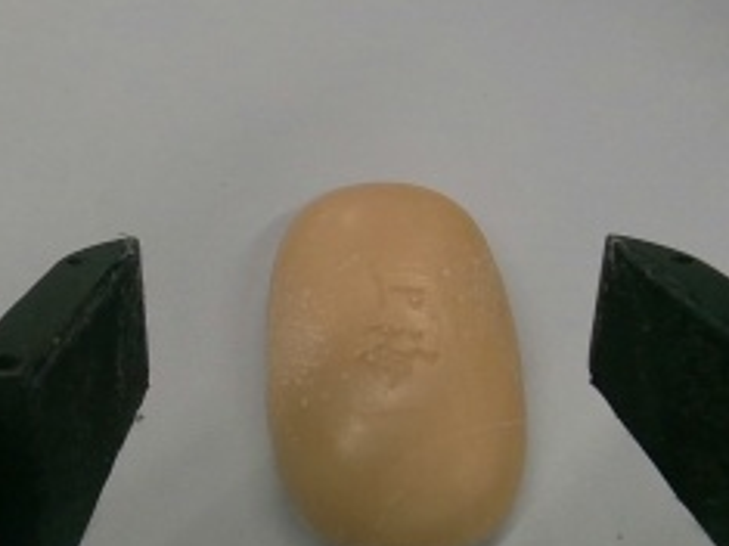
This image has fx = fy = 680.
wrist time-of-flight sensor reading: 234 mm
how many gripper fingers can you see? two
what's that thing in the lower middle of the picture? it looks like a rounded, peach-coloured bar of soap.
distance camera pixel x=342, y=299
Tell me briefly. Approximately 15.5 centimeters.
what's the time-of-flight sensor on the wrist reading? 234 mm
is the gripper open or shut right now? open
